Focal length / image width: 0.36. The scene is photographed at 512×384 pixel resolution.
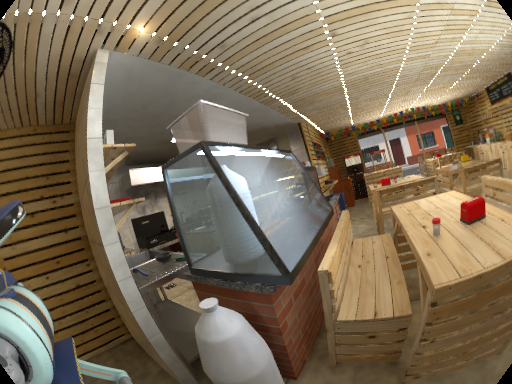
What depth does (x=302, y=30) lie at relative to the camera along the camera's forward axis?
3.846 feet

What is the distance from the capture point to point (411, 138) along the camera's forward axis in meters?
9.955

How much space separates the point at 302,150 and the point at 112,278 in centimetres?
465.1

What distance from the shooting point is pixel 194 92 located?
73.03 inches

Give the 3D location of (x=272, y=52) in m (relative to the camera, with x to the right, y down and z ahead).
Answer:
(0.162, -1.373, 1.464)

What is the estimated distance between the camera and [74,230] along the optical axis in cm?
120.6

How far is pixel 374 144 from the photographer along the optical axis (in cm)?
1165.0

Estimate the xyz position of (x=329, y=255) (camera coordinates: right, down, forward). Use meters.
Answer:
(0.387, 0.334, 0.885)

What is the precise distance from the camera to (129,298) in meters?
0.731

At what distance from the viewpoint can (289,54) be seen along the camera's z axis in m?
1.547

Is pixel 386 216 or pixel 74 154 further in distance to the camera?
pixel 386 216

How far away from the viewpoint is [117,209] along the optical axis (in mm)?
1085

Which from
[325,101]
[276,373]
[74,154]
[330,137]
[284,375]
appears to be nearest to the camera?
[276,373]

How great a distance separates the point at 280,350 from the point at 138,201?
48.87 inches

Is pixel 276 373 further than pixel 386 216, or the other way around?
pixel 386 216

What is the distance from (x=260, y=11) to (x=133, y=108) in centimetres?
167.5

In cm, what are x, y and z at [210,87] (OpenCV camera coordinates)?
(-52.3, -120.0, 185.7)

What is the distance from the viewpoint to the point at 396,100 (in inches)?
129.24

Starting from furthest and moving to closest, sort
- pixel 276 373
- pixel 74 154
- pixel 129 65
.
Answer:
pixel 74 154 > pixel 129 65 > pixel 276 373

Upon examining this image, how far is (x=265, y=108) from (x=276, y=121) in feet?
2.785

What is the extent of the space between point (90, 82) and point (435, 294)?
2044mm

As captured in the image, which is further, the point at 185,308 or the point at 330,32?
the point at 185,308

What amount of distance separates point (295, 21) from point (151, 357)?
3.263 m
